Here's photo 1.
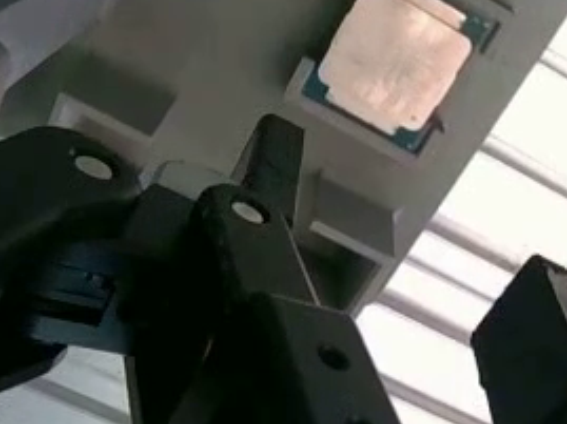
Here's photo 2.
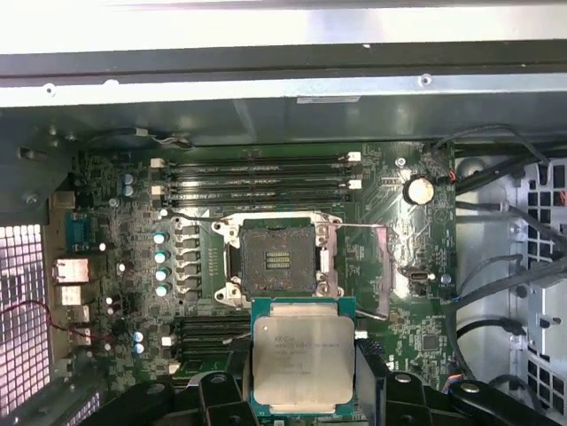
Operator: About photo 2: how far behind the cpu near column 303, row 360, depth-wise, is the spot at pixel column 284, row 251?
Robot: around 5.3 inches
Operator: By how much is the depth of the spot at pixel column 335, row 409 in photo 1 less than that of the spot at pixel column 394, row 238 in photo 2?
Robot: 8.0 inches
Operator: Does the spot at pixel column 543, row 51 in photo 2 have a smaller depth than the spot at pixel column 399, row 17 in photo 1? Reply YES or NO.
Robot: YES
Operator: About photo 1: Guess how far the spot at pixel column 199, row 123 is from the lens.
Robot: around 12.5 inches
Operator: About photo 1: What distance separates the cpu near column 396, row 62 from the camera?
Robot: around 11.3 inches
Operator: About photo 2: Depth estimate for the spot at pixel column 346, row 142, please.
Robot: around 10.9 inches
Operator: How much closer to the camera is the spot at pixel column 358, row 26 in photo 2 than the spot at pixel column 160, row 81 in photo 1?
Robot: 7.3 inches
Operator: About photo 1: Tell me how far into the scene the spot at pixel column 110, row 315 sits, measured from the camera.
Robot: around 4.2 inches
